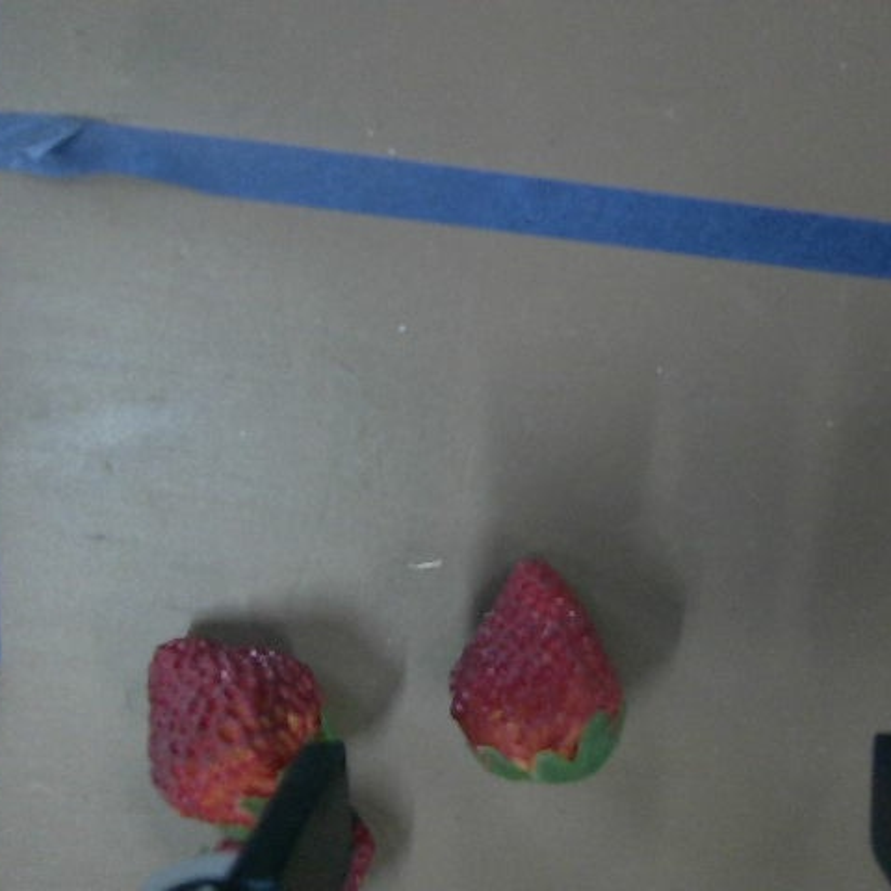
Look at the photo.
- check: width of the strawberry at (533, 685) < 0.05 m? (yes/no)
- yes
